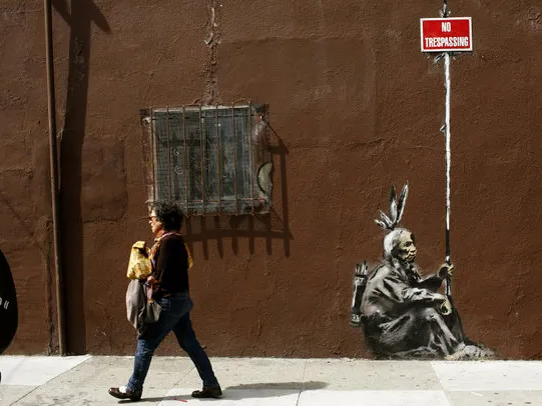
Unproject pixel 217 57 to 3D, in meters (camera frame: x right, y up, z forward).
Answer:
(-0.50, 1.38, 7.45)

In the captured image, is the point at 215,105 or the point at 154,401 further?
the point at 215,105

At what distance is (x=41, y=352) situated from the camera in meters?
7.72

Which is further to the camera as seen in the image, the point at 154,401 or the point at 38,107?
the point at 38,107

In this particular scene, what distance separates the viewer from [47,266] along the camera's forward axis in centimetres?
769

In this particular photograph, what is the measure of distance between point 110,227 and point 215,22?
2211 mm

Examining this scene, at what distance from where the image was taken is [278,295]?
7374 mm

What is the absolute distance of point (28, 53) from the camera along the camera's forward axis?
7719 millimetres

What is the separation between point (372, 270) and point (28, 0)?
4.25 m

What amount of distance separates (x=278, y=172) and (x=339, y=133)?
68cm

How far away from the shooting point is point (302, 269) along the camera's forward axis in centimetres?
735

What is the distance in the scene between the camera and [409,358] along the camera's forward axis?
7287mm

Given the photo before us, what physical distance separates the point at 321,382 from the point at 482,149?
258cm

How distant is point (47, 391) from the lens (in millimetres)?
6466

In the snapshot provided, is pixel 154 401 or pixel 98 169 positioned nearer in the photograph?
pixel 154 401

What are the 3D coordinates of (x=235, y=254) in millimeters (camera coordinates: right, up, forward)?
(-333, -490, 7441)

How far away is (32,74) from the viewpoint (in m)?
7.71

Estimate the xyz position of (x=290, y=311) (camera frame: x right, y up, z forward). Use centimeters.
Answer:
(18, -102, 737)

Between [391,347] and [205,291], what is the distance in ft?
5.97

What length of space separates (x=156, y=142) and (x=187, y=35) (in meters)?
1.06

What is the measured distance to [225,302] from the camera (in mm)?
7443
